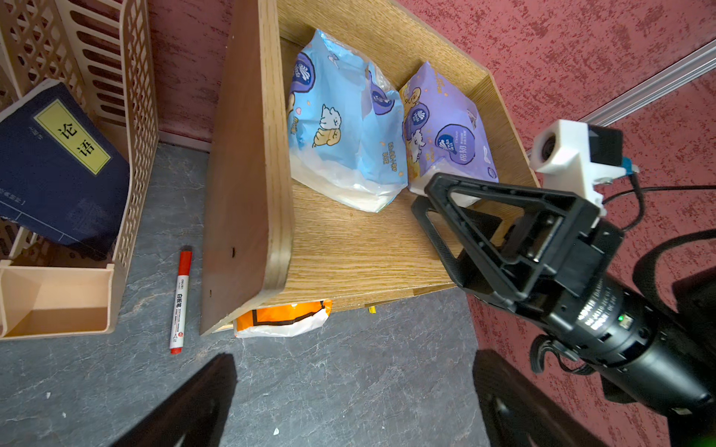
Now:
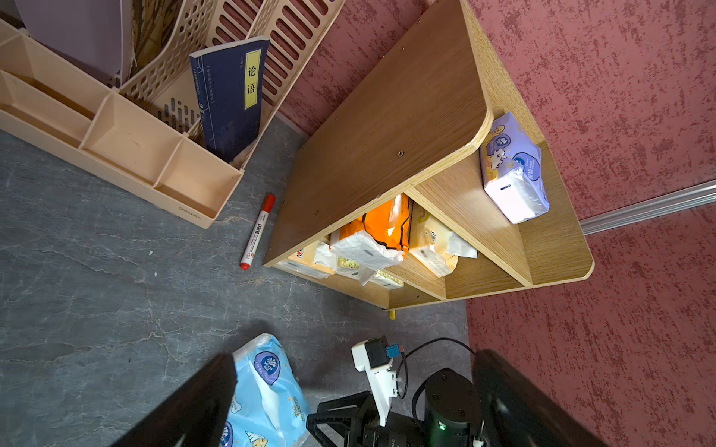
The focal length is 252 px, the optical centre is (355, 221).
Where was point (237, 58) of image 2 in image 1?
[25, 130]
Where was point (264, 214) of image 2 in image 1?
[182, 278]
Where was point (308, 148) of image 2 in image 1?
[207, 179]
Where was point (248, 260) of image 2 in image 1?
[177, 343]
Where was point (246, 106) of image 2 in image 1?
[95, 170]
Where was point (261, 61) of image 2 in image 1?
[75, 111]
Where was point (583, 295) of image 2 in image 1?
hidden
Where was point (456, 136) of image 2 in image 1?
[254, 261]
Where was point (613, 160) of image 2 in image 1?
[588, 55]
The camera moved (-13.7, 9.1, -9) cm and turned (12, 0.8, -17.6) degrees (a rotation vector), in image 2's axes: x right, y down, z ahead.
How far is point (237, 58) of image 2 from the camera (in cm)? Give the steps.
Same point in image 1: (25, 130)
Lens distortion: small, but non-square pixels can throw off triangulation
Estimated depth ≈ 35.7 cm
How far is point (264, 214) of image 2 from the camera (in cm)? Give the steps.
Same point in image 1: (182, 278)
Lens distortion: small
Without the rotation = (182, 278) rotated by (-12, -0.8, 17.6) degrees = (150, 276)
Shift in x = 150 - 264 = -114 px
Pixels from centre = 150 - 355 = -205 px
Depth = (focal length × move right - pixels from centre × move ahead) / shift = (252 × (-13.7) - (-205) × (-9)) / (-114) = (-3452.4 - 1845) / (-114) = -5297.4 / (-114) = 46.5 cm
